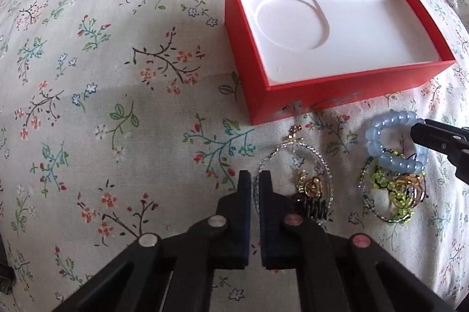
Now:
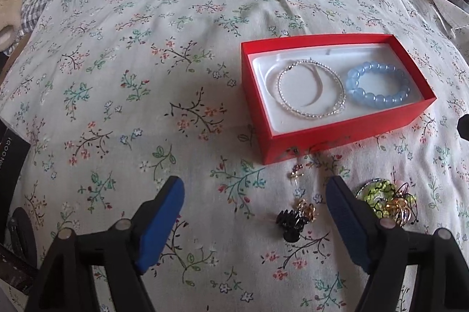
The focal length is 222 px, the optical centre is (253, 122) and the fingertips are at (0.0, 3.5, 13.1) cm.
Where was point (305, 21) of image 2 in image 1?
out of view
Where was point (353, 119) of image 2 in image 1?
[364, 72]
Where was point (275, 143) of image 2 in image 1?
[270, 96]
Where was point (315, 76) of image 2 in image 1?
[320, 16]
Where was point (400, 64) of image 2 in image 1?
[415, 17]
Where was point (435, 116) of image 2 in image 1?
[442, 82]
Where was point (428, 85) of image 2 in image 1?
[446, 45]
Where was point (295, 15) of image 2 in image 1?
out of view
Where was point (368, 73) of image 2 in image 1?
[379, 21]
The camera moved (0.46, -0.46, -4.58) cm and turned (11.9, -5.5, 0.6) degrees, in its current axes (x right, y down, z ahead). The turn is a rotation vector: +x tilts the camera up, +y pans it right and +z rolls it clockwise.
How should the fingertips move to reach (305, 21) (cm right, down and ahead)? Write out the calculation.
Same point in image 1: out of view, so can't triangulate
Depth ~ 27.7 cm
Right of the camera ~ 7.2 cm
Down from the camera ~ -14.0 cm
Offset = (right, down, depth) - fingertips = (7.2, -14.0, 27.7) - (0.0, 3.5, 13.1) = (7.2, -17.5, 14.6) cm
Would closing now pinch that exact spot? no
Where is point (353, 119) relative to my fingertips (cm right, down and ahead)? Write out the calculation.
Same point in image 1: (364, 72)
Lens distortion: too large to triangulate
Depth ~ 14.8 cm
Right of the camera ~ 7.2 cm
Down from the camera ~ -0.2 cm
Offset = (right, down, depth) - fingertips = (7.2, -0.2, 14.8) - (0.0, 3.5, 13.1) = (7.2, -3.7, 1.7) cm
Would closing now pinch that exact spot? no
